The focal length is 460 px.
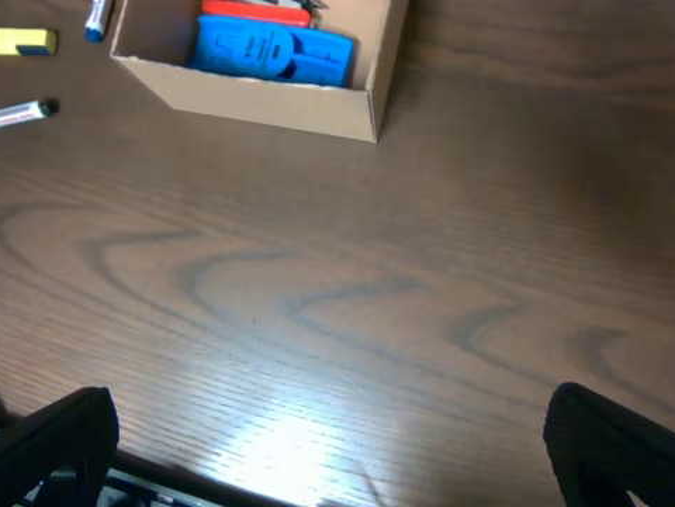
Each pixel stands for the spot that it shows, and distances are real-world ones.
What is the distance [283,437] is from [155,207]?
0.229 meters

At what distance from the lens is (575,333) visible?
356mm

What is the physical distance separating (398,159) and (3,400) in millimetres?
417

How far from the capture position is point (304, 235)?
0.390 m

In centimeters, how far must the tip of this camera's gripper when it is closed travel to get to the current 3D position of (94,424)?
4.6

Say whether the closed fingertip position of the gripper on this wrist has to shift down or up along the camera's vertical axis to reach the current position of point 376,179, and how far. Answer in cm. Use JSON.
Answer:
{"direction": "up", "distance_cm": 9.7}

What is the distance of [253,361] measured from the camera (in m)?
0.384

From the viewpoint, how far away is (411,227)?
1.246 ft

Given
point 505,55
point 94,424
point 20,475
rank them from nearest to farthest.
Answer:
1. point 20,475
2. point 94,424
3. point 505,55

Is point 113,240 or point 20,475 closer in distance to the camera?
point 20,475

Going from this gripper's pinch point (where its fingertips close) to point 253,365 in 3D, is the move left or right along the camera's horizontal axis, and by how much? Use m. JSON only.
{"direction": "left", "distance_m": 0.068}

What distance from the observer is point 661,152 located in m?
0.363

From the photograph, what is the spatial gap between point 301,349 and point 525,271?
0.191 m

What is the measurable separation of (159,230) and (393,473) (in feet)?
0.937

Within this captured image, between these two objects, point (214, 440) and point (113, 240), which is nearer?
point (214, 440)

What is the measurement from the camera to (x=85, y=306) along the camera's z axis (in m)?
0.407

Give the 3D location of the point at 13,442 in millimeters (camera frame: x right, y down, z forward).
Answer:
(-49, 29, 68)

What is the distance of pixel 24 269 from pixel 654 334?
1.774 ft

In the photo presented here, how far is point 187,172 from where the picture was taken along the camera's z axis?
408mm

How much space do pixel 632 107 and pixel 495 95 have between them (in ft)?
0.349

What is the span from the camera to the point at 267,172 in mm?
399

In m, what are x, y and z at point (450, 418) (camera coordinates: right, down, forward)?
(0.089, 0.130, 0.361)

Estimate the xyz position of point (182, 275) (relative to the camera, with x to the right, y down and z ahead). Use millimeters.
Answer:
(-137, 19, 399)

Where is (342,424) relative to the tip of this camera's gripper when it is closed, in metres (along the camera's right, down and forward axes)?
(0.006, 0.104, 0.275)

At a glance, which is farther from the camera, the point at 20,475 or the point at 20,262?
the point at 20,262

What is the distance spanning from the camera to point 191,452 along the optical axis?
1.254 ft

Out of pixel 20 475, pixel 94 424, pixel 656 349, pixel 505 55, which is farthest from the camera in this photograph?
pixel 505 55
